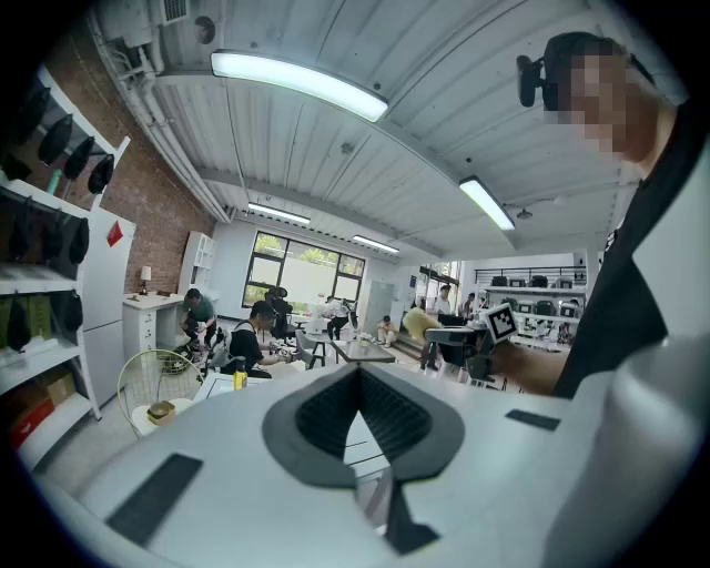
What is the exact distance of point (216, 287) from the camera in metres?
3.504

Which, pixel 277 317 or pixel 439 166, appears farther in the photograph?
pixel 277 317

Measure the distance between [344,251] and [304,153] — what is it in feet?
10.576

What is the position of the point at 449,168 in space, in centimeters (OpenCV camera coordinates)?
(103.4, -127.4, 149.7)

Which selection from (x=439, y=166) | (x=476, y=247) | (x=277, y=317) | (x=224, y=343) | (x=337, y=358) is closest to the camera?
(x=224, y=343)

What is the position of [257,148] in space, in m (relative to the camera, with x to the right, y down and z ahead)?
(-1.278, -1.758, 1.641)

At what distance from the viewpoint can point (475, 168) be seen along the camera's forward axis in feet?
4.638

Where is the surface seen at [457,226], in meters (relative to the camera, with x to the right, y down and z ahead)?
(1.919, -1.066, 2.808)

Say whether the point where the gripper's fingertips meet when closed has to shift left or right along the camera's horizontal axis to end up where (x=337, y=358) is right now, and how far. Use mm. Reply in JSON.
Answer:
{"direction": "left", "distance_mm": 252}

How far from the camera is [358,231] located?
4.142 m

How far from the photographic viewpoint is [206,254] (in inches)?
114.77

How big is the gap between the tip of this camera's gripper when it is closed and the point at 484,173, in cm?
236.5

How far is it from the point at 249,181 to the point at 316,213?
156.8 centimetres

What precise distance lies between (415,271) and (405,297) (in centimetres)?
87.8

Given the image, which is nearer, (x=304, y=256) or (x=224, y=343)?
(x=224, y=343)

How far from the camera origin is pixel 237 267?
12.522 ft

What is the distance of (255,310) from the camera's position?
1450mm

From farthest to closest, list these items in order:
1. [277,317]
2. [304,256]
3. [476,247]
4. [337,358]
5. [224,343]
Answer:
[304,256] → [476,247] → [277,317] → [337,358] → [224,343]

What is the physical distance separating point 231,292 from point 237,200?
226.8 cm

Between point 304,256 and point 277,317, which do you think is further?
point 304,256

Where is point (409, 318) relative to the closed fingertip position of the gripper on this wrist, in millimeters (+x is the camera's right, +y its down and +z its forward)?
(114, 29, 258)

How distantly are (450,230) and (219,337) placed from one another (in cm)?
394.6

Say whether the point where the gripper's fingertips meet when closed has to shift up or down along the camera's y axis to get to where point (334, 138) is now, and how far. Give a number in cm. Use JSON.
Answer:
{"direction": "up", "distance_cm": 164.8}

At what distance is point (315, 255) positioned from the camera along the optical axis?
4.755 metres

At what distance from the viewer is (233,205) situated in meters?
3.453

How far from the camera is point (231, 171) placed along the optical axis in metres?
2.121

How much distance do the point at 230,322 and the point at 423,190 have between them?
15.917ft
